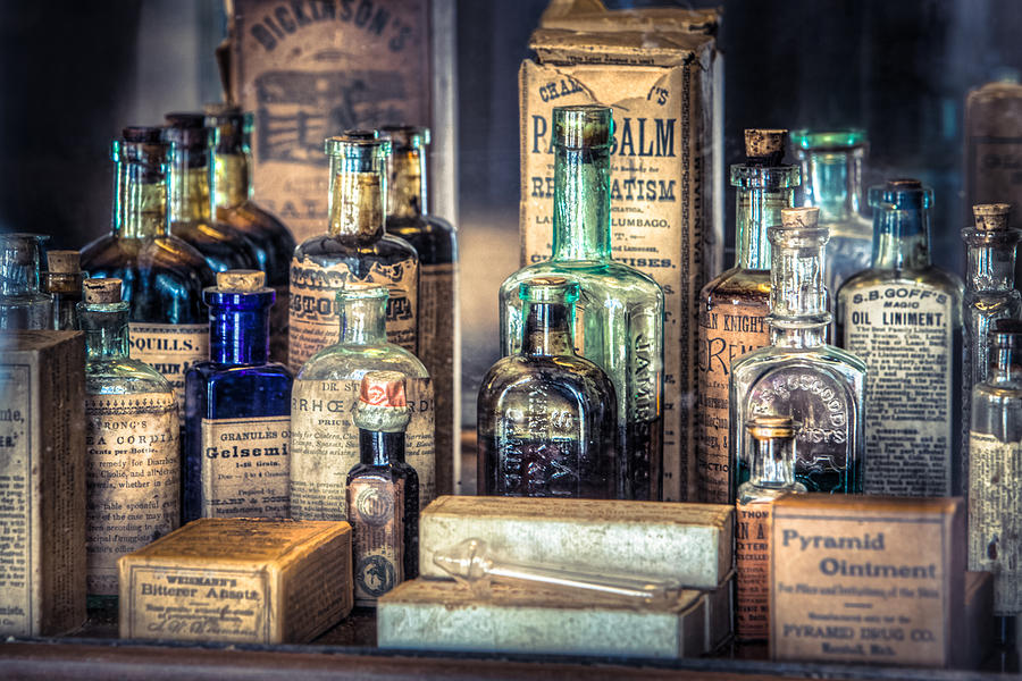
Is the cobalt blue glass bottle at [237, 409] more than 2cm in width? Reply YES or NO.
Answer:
YES
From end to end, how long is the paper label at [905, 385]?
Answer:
8.6cm
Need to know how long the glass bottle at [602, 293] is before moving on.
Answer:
15.9cm
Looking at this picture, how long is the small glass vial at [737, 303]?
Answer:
15.0cm
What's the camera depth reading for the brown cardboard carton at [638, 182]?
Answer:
96.7cm
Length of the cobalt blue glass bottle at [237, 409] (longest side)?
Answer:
9.6cm
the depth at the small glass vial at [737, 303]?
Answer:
91.1cm
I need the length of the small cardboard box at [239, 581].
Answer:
8.2cm
